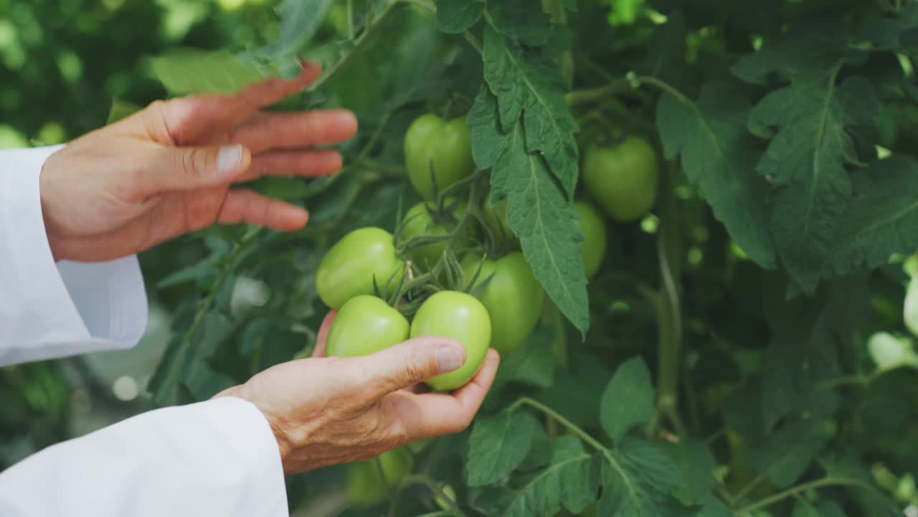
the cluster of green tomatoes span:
0.230 m
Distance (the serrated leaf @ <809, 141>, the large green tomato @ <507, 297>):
0.201 m
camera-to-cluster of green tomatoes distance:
0.753 m
